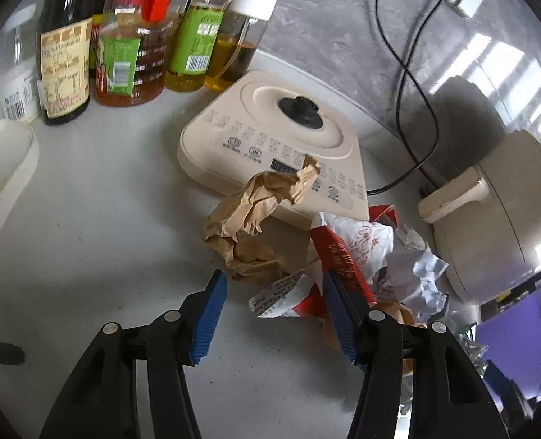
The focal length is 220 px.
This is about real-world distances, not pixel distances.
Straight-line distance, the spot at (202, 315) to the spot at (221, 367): 0.054 meters.
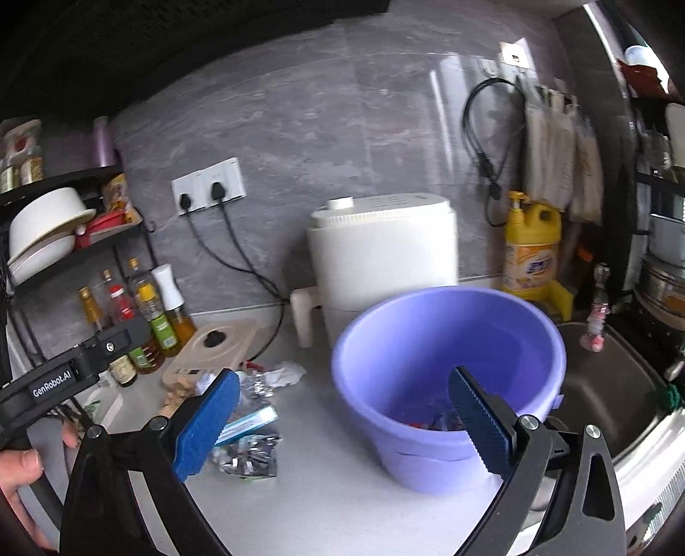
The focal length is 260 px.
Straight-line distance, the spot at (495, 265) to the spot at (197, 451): 0.623 meters.
